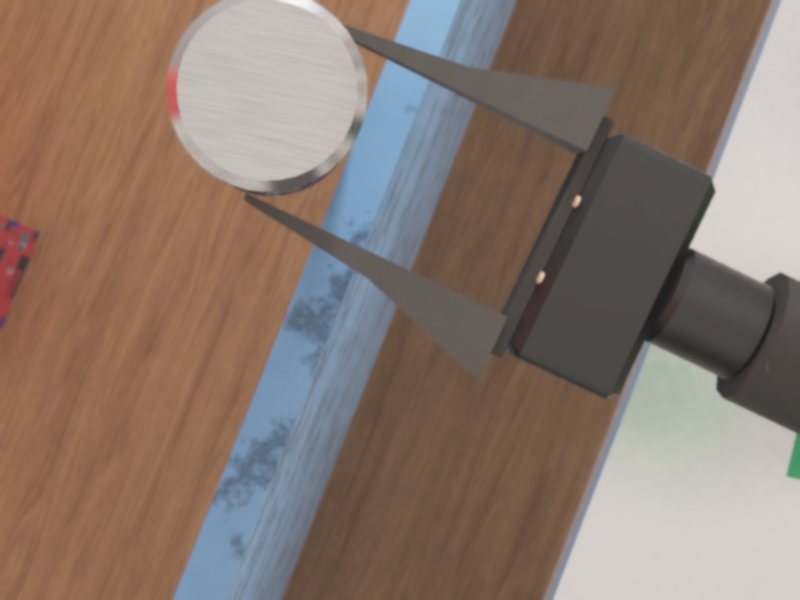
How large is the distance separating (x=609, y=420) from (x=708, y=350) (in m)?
1.01

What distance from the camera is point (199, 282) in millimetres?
1602

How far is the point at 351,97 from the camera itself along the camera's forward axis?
1.768ft

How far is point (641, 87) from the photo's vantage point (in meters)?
1.61

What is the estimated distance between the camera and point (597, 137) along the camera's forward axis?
594 mm

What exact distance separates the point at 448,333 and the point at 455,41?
0.621ft

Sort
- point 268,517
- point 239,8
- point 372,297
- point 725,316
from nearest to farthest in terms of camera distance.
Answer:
point 239,8 → point 725,316 → point 268,517 → point 372,297

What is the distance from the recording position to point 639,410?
3.000 ft

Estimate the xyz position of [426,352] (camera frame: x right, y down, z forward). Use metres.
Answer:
(0.029, 0.057, 1.597)

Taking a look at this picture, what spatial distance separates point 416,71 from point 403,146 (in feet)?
0.15

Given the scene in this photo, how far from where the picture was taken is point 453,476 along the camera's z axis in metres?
1.59

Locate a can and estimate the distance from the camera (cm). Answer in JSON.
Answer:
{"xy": [267, 94], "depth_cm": 53.7}

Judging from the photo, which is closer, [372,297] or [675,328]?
[675,328]

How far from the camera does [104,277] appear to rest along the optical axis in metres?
1.60

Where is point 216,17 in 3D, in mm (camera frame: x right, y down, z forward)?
(-67, -103, 534)

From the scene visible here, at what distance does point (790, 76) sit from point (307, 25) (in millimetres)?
483

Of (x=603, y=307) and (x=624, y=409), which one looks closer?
(x=603, y=307)

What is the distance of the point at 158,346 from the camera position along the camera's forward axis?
1.60m
